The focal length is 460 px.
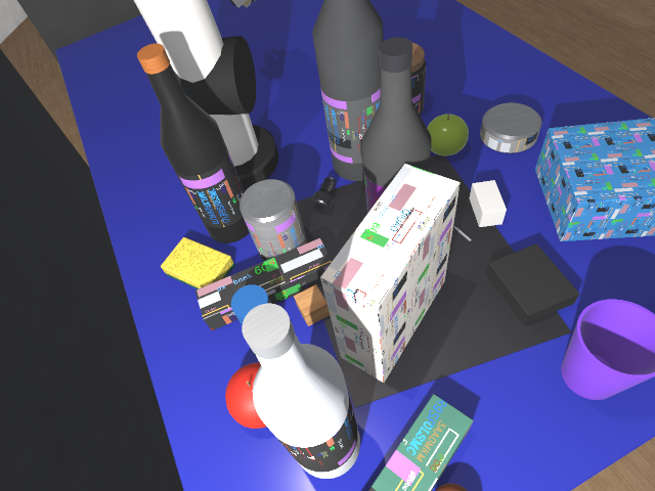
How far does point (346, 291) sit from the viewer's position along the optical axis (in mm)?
412

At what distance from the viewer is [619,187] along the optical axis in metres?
0.581

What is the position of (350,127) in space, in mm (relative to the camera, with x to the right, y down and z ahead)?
(32, -166, 657)

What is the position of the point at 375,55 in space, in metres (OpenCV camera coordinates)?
(0.059, -0.236, 0.582)

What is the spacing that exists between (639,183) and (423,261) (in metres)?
0.312

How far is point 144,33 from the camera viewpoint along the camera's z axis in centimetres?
112.2

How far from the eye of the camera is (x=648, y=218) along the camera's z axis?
1.963 ft

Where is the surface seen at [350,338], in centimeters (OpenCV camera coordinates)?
(2.4, 10.0, 50.2)

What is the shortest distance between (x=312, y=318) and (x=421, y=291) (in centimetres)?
15.1

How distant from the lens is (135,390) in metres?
0.859

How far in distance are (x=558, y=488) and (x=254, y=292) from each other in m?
0.376

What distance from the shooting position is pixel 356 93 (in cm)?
61.2

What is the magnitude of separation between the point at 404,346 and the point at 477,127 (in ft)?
1.354

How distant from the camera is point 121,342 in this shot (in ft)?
2.993

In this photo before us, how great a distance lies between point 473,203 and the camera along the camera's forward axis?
2.230ft

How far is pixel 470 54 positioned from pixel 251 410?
76.1cm

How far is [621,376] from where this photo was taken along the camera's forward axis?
43.7 cm

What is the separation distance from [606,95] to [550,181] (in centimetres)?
25.2
